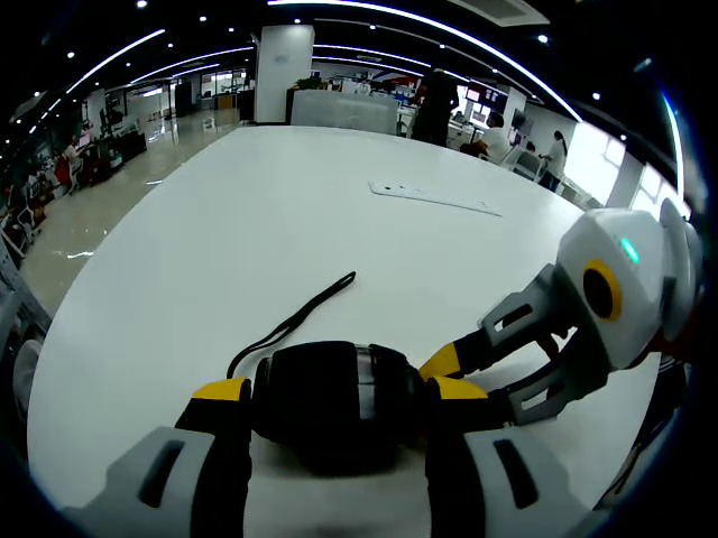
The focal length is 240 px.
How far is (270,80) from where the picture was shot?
320.1 centimetres

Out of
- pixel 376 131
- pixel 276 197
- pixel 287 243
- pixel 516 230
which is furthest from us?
pixel 376 131

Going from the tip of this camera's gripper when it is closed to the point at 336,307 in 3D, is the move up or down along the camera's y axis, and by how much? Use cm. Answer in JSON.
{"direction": "up", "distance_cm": 3.0}

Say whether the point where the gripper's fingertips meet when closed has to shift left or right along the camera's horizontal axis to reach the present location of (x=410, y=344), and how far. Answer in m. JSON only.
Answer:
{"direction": "right", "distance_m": 0.053}

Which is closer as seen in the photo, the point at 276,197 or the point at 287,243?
the point at 287,243

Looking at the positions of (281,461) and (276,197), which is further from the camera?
(276,197)

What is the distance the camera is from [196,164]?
45.8cm

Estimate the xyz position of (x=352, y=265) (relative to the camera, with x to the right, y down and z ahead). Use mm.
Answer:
(8, -12, 258)

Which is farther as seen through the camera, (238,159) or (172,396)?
(238,159)

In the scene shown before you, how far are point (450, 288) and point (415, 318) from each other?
68 mm

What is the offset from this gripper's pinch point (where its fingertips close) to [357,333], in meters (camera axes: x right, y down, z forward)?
(0.007, -0.010, 0.082)

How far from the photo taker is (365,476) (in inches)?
4.56

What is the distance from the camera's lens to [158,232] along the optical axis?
0.860 ft

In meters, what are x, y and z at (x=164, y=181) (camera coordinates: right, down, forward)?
(-0.405, -0.215, 0.390)

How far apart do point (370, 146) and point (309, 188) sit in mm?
398

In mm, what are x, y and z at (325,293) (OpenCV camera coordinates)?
(-18, 15, 219)

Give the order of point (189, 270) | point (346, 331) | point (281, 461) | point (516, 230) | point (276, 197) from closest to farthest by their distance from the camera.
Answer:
point (281, 461) < point (346, 331) < point (189, 270) < point (276, 197) < point (516, 230)

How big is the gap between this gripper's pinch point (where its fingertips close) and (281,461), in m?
0.08

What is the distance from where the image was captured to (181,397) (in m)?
0.13

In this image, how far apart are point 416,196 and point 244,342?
14.81 inches

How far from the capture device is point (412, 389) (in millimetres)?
93

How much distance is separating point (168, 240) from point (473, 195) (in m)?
0.61

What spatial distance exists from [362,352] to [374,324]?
11.1 centimetres

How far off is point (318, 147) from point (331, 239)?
1.402 feet

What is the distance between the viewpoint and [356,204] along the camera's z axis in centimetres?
35.7

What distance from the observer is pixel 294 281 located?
23.1cm

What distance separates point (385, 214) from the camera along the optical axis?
346mm
